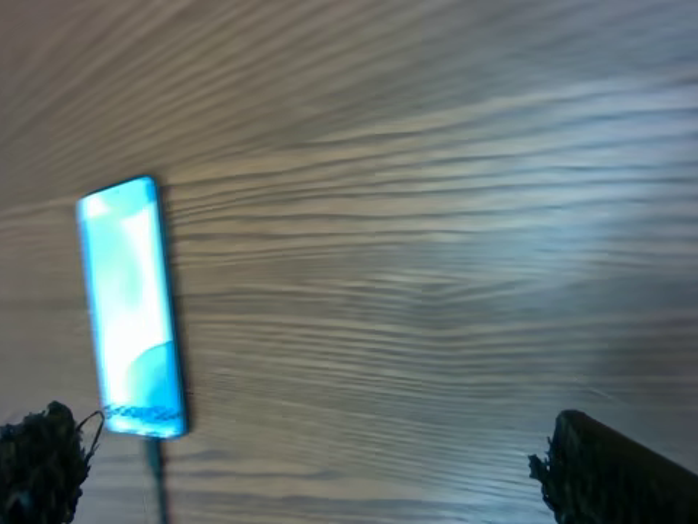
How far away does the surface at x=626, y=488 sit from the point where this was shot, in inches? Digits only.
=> 3.0
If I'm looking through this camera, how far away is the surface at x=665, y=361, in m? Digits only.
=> 0.169
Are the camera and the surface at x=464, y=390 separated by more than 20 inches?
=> No.
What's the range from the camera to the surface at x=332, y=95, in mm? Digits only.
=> 224
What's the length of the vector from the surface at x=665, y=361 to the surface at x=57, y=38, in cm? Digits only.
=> 40.5
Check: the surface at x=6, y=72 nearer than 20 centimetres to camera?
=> No.
